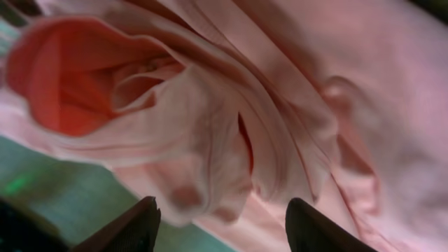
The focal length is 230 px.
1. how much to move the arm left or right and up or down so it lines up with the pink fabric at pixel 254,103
1.6 centimeters right; 3.3 centimeters up
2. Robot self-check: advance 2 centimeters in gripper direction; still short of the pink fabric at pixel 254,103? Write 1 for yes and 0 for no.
1
